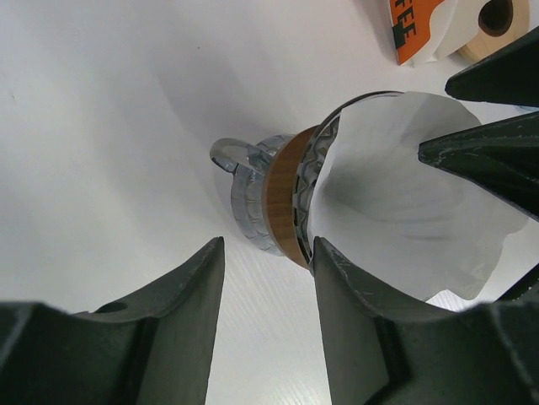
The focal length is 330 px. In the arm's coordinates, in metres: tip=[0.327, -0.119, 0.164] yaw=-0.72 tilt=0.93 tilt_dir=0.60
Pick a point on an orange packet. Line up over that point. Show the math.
Orange packet: at (421, 24)
Going straight down, the gripper lands at: (217, 226)
Gap right in the image ≈ 0.191 m
Gap up in the image ≈ 0.192 m
Image right, in the arm's axes = (cos(yaw), sin(yaw)) = (cos(-0.72), sin(-0.72)) = (0.752, -0.659)
Image up, in the arm's axes = (-sin(yaw), cos(yaw)) = (0.659, 0.752)
Move = gap right × image right + gap up × image up = 0.191 × (0.752, -0.659) + 0.192 × (0.659, 0.752) = (0.270, 0.019) m
Target = tip + move = (0.327, -0.119) + (0.270, 0.019) = (0.597, -0.100) m
Distance to move = √(0.270² + 0.019²) = 0.271 m
Lined up already (within 0.02 m)? 0.271 ≥ 0.02, so no
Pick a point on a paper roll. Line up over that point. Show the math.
Paper roll: at (493, 18)
Going straight down, the gripper lands at: (217, 226)
Gap right in the image ≈ 0.321 m
Gap up in the image ≈ 0.236 m
Image right, in the arm's axes = (cos(yaw), sin(yaw)) = (cos(-0.72), sin(-0.72)) = (0.752, -0.659)
Image up, in the arm's axes = (-sin(yaw), cos(yaw)) = (0.659, 0.752)
Move = gap right × image right + gap up × image up = 0.321 × (0.752, -0.659) + 0.236 × (0.659, 0.752) = (0.397, -0.034) m
Target = tip + move = (0.327, -0.119) + (0.397, -0.034) = (0.724, -0.153) m
Distance to move = √(0.397² + (-0.034)²) = 0.398 m
Lined up already (within 0.02 m)? 0.398 ≥ 0.02, so no
